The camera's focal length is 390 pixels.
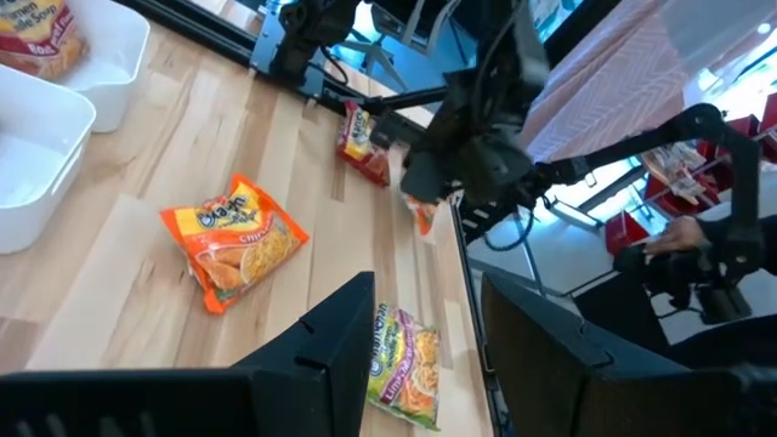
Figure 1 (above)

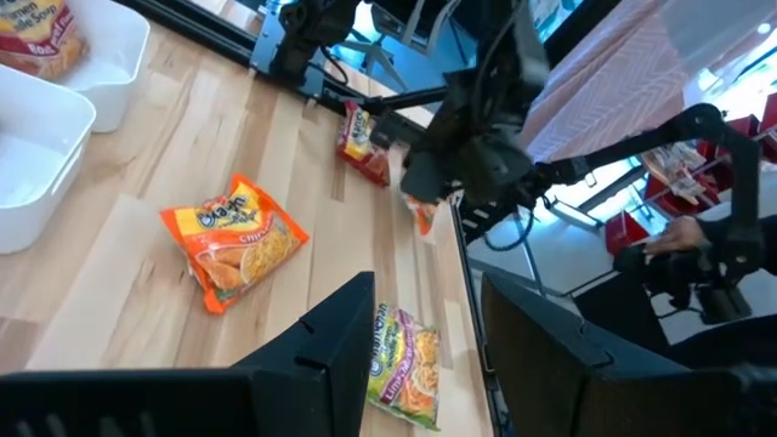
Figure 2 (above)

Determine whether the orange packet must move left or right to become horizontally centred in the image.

right

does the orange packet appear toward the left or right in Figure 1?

left

